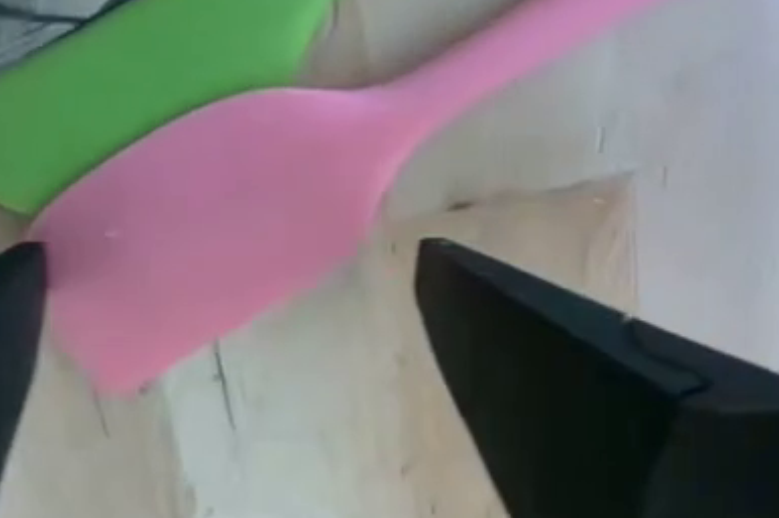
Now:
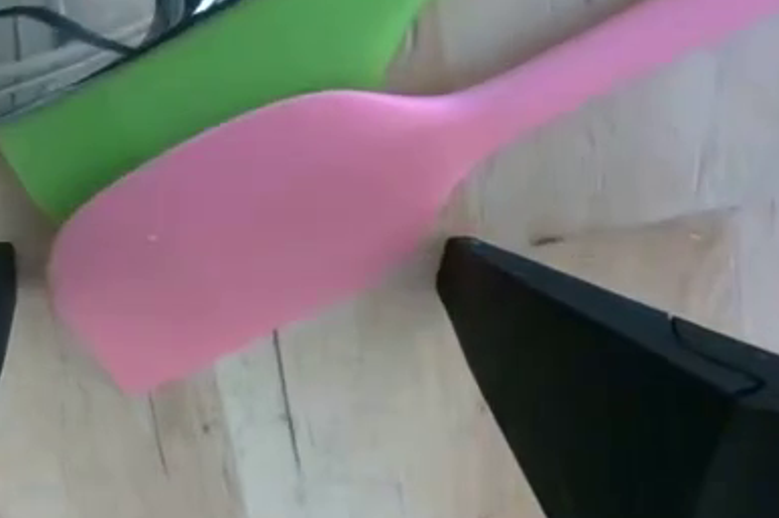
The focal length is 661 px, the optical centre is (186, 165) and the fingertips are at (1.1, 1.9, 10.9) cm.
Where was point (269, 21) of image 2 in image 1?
[196, 0]
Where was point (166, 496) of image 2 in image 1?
[108, 457]
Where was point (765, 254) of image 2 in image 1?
[658, 217]
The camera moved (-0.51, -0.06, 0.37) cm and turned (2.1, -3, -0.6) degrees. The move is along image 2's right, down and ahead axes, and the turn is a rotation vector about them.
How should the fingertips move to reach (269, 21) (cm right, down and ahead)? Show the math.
Same point in image 1: (196, 0)
Lens distortion: small
Corrected for the turn = (196, 0) rotated by (-2.1, 3, 0.6) degrees = (232, 25)
Disparity in x = 232 - 269 = -37 px
Pixels from centre = 232 - 186 = 46 px
Depth = (focal length · move right - pixels from centre · move ahead) / disparity = (661 · (-0.51) - 46 · 0.37) / (-37) = (-337.11 - 17.02) / (-37) = -354.13 / (-37) = 9.6 cm
Right of the camera = (x - centre x) · depth / focal length = (269 - 186) · 9.6 / 661 = 1.2 cm
Down from the camera = (y - centre y) · depth / focal length = (21 - 165) · 9.6 / 661 = -2.1 cm
Offset = (right, down, depth) - fingertips = (1.2, -2.1, 9.6) - (1.1, 1.9, 10.9) = (0.1, -4.0, -1.3) cm
If I closed now, would that point be between the fingertips? no
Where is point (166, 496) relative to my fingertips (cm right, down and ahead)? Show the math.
Same point in image 1: (108, 457)
Lens distortion: small
Corrected for the turn = (108, 457) rotated by (-2.1, 3, 0.6) degrees = (139, 484)
Disparity in x = 139 - 166 = -27 px
Pixels from centre = 139 - 186 = -47 px
Depth = (focal length · move right - pixels from centre · move ahead) / disparity = (661 · (-0.51) - (-47) · 0.37) / (-27) = (-337.11 - (-17.39)) / (-27) = -319.72 / (-27) = 11.8 cm
Right of the camera = (x - centre x) · depth / focal length = (166 - 186) · 11.8 / 661 = -0.4 cm
Down from the camera = (y - centre y) · depth / focal length = (496 - 165) · 11.8 / 661 = 5.9 cm
Offset = (right, down, depth) - fingertips = (-0.4, 5.9, 11.8) - (1.1, 1.9, 10.9) = (-1.5, 4.0, 0.9) cm
If I closed now, would that point be between the fingertips? no
